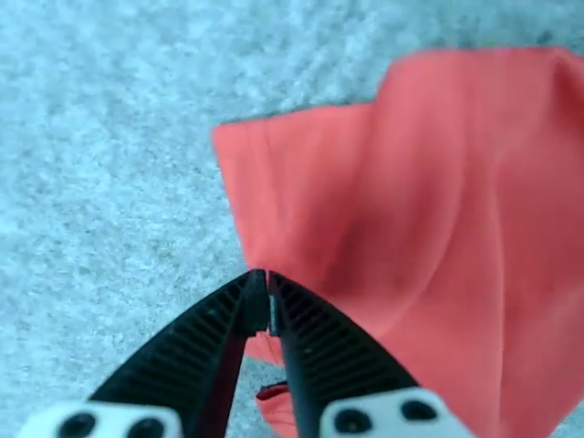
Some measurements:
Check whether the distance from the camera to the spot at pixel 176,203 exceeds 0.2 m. no
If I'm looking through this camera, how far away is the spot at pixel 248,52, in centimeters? approx. 12.7 cm
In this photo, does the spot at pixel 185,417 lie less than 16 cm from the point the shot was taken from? yes
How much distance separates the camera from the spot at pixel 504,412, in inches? approx. 7.8 in
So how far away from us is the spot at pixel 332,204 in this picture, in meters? approx. 0.147 m
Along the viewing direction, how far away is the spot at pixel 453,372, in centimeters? approx. 18.5 cm
